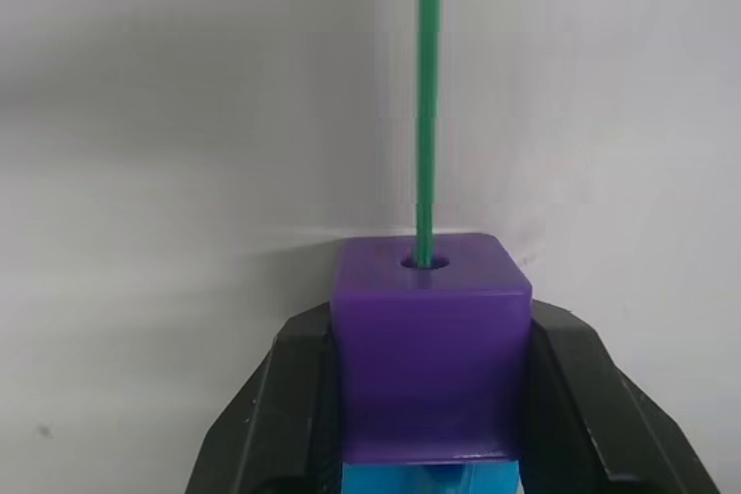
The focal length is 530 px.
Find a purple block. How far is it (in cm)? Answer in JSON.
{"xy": [432, 342], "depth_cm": 7.5}
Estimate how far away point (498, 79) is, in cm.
8.4
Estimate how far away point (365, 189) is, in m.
0.09
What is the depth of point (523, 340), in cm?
7.5
